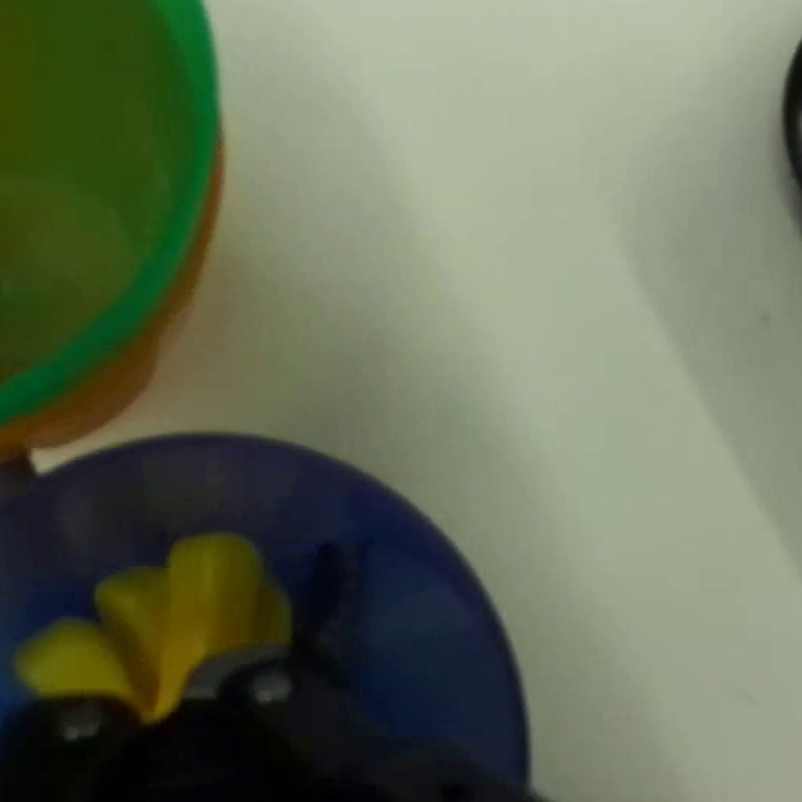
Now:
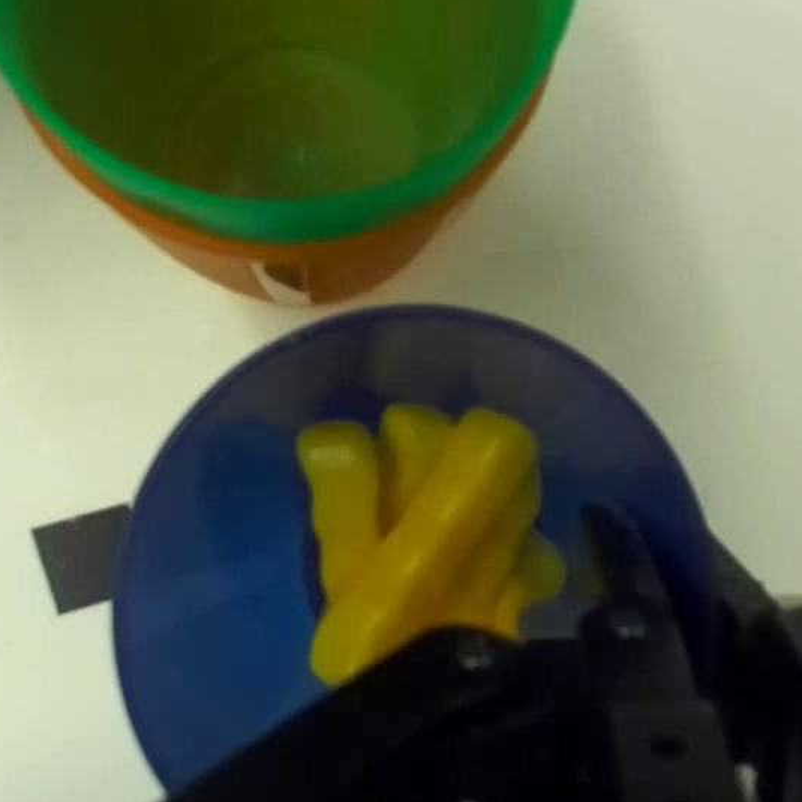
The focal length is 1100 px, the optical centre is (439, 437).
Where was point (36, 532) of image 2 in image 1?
out of view
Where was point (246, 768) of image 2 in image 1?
on the gripper
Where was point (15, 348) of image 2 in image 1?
out of view
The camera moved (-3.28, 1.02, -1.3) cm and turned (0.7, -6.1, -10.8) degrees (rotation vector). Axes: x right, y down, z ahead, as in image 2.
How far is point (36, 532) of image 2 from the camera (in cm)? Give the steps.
Same point in image 1: out of view, so can't triangulate
Estimated depth ≈ 21.4 cm
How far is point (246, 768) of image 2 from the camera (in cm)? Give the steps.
Same point in image 1: it moves with the camera, so can't triangulate
Estimated depth ≈ 10.2 cm
